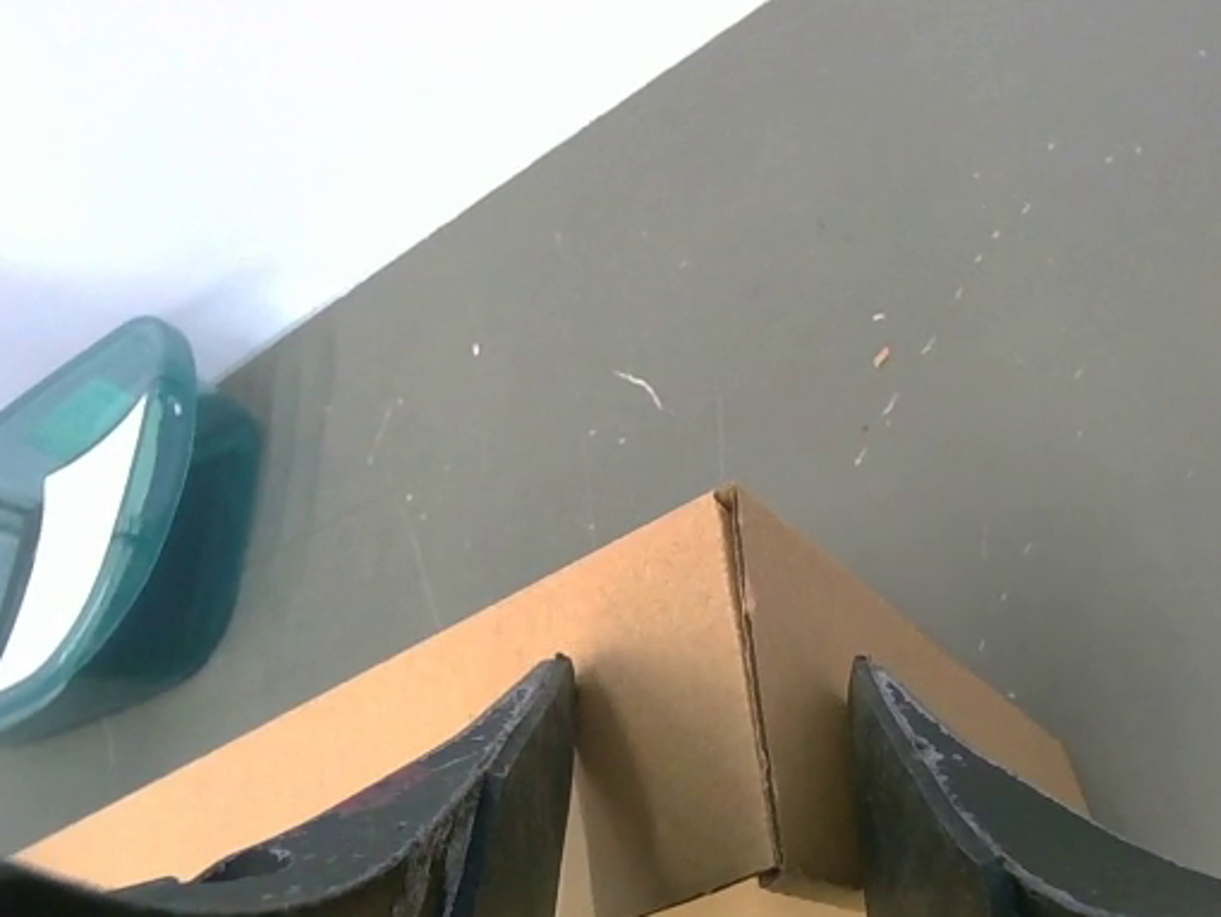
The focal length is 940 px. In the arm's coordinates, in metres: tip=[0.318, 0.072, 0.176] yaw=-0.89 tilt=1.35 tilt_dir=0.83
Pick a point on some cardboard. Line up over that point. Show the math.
Cardboard: pixel (712, 630)
Where the gripper would land: (718, 683)
Error right in the picture ≈ 0.007 m
Error up in the picture ≈ 0.004 m
Picture right, in the arm's axes = (cos(yaw), sin(yaw)) = (cos(-0.89), sin(-0.89)) = (0.629, -0.777)
Picture up, in the arm's axes = (-sin(yaw), cos(yaw)) = (0.777, 0.629)
Move = error right × picture right + error up × picture up = 0.007 × (0.629, -0.777) + 0.004 × (0.777, 0.629) = (0.008, -0.003) m
Goal = tip + move = (0.318, 0.072) + (0.008, -0.003) = (0.326, 0.069) m
Distance to move = √(0.008² + (-0.003)²) = 0.009 m
Lined up before moving (within 0.02 m)? 0.009 < 0.02, so yes
